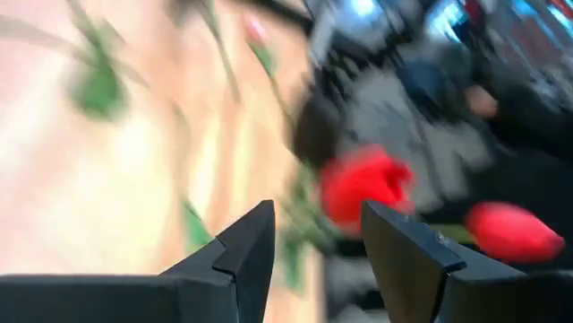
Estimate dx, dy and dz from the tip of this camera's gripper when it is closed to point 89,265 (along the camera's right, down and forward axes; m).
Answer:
(-0.237, 0.096, 0.217)

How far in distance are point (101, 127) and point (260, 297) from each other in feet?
1.368

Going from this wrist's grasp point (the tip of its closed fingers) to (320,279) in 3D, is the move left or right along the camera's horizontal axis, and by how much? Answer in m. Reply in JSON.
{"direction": "right", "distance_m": 0.042}

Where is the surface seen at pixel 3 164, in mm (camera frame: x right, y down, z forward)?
(-327, 1, 328)

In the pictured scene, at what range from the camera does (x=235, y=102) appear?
1.830ft

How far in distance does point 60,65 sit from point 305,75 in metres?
0.486

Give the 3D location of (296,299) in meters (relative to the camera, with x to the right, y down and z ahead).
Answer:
(0.012, 0.203, 0.435)

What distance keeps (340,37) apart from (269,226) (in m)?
0.879

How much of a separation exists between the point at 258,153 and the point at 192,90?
16.3cm

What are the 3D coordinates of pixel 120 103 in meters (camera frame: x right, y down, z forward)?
(-0.255, -0.091, 0.435)

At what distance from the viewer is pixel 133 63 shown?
480 millimetres

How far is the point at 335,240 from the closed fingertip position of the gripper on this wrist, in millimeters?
438

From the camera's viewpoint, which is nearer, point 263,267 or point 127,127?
point 263,267

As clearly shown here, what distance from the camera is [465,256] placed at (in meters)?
0.063

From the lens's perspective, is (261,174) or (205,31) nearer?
(261,174)

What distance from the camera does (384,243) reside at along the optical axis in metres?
0.083

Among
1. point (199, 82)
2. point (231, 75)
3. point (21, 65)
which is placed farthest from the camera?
point (231, 75)

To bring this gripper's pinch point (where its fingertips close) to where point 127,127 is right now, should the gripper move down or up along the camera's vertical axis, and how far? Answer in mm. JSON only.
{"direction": "up", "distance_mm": 72}

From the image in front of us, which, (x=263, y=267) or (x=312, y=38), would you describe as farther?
(x=312, y=38)

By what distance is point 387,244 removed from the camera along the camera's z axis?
0.268 ft

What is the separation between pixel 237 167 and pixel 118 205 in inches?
7.29

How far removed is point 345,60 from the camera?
879 mm

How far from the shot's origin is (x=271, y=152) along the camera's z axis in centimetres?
54.6

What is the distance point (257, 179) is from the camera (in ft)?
1.637

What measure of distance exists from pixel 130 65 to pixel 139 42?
5.9 cm

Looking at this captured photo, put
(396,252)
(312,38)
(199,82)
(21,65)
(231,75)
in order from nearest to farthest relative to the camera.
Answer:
1. (396,252)
2. (21,65)
3. (199,82)
4. (231,75)
5. (312,38)

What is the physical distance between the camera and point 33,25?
42.2 centimetres
